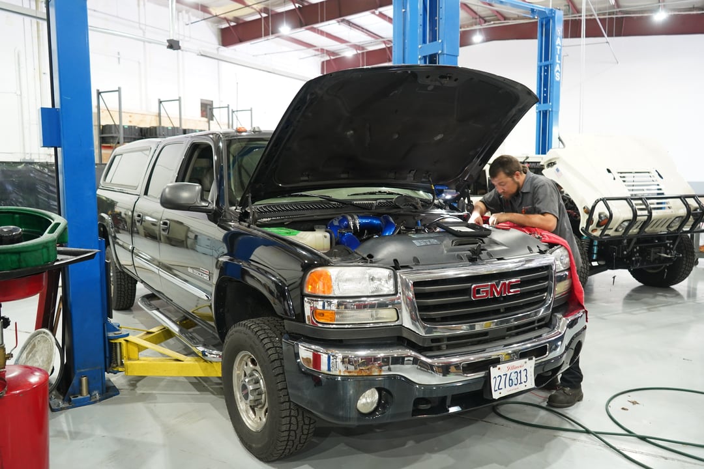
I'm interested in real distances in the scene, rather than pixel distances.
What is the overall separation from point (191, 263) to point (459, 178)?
6.09ft

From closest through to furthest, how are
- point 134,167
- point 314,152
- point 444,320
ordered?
point 444,320, point 314,152, point 134,167

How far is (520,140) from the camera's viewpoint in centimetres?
1438

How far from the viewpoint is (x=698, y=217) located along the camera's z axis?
565 cm

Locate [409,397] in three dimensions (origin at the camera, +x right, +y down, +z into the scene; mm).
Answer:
(226, 643, 2154)

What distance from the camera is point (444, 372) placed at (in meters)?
2.17

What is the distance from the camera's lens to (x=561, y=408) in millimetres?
3172

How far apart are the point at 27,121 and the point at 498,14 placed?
11.4m

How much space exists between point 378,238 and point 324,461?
1.09 metres

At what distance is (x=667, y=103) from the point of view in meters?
12.9

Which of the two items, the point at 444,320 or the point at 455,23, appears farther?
the point at 455,23

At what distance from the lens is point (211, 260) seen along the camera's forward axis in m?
2.97

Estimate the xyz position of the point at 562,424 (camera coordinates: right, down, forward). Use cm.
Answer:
(115, 104, 299)

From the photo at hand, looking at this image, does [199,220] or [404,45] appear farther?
[404,45]

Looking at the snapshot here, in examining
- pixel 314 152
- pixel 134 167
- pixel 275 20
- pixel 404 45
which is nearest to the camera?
pixel 314 152

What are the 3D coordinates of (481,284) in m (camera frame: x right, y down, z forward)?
(0.56, 0.22, 2.37)

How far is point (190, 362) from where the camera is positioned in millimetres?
3148

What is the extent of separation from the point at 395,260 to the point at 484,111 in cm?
137

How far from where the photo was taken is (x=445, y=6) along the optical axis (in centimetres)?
538

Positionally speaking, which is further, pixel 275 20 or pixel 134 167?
pixel 275 20

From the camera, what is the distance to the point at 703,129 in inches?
497

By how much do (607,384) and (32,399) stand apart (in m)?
3.25

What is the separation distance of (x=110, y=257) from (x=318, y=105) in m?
3.17
